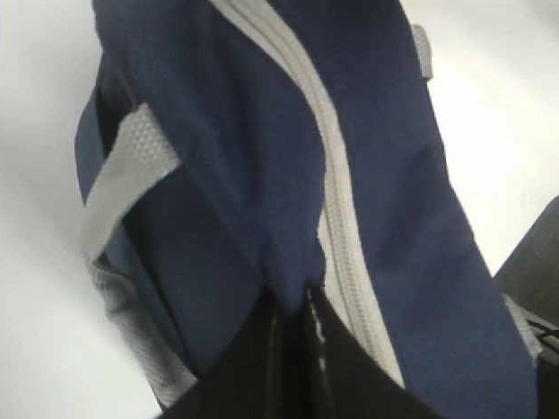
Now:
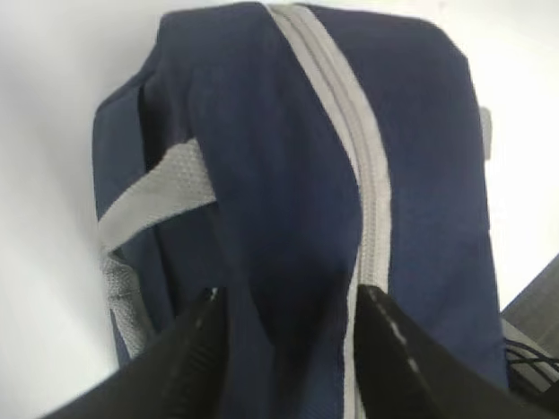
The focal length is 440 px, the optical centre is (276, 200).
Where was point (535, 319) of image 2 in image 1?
[553, 305]
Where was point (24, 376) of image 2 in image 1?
[42, 406]
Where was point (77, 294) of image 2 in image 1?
[82, 322]
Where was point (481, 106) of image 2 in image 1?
[433, 97]
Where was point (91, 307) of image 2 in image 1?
[97, 332]
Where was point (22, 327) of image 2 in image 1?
[35, 360]
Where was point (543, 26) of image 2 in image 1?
[479, 17]
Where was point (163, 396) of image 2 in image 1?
on the gripper
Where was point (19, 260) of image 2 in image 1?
[25, 297]
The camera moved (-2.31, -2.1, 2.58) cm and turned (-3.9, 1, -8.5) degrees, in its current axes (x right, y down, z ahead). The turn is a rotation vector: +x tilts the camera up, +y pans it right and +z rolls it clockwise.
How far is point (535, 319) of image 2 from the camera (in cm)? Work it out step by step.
Same point in image 1: (553, 305)
Lens distortion: small
With the camera's turn undone = (553, 305) rotated by (3.9, -1, 8.5) degrees = (522, 311)
Disparity in x = 522 - 535 = -13 px
Pixels from centre = 522 - 276 = 246 px
Depth = (focal length * move right - pixels from centre * move ahead) / disparity = (440 * (-2.31) - 246 * 2.58) / (-13) = (-1016.4 - 634.68) / (-13) = -1651.08 / (-13) = 127.0 cm
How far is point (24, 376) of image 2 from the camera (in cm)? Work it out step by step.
Same point in image 1: (42, 406)
Lens distortion: small
With the camera's turn undone = (42, 406) rotated by (3.9, -1, 8.5) degrees = (13, 336)
Disparity in y = 336 - 376 = -40 px
Pixels from centre = 336 - 200 = 136 px
Depth = (focal length * move down - pixels from centre * move ahead) / disparity = (440 * (-2.1) - 136 * 2.58) / (-40) = (-924 - 350.88) / (-40) = -1274.88 / (-40) = 31.9 cm
